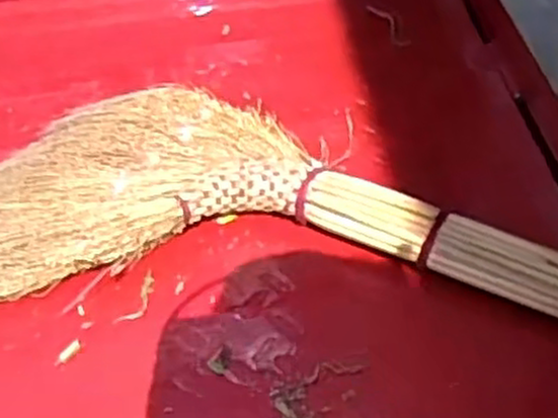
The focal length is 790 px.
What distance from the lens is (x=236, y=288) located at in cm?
68.0

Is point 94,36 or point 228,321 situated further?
point 94,36

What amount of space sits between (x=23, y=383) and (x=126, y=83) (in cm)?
37.2

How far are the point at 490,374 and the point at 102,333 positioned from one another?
314mm

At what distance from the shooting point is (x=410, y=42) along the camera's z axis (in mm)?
900

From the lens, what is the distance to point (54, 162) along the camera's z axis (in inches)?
28.70

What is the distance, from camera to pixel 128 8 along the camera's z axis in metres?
0.959

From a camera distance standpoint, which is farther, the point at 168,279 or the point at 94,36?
the point at 94,36

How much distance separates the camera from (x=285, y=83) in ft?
2.809

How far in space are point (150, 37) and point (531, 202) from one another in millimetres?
459

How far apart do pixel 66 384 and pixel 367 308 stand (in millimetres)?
255

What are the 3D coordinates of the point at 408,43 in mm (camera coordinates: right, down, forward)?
(146, -187, 898)

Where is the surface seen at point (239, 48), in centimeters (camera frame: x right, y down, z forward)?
(-4.5, -18.3, 90.0)

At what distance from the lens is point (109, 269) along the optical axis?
26.17 inches

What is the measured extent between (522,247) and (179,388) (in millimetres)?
297

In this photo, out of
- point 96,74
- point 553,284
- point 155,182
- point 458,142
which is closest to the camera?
point 553,284

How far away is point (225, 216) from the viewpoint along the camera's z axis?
0.726 meters

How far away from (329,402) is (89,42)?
0.531 m

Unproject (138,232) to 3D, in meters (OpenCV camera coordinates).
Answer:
(-0.122, 0.020, 0.680)

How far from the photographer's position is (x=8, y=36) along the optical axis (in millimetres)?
943

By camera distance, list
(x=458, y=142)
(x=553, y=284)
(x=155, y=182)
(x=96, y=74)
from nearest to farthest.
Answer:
1. (x=553, y=284)
2. (x=155, y=182)
3. (x=458, y=142)
4. (x=96, y=74)

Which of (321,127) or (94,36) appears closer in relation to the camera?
(321,127)

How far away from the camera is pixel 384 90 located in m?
0.836
